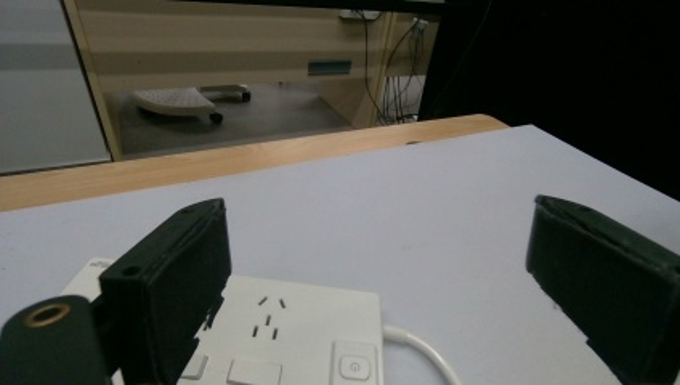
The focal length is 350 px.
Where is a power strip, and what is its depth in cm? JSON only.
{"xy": [294, 334], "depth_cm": 22.4}
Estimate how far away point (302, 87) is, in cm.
229.4
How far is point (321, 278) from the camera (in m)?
0.295
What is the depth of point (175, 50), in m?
1.224
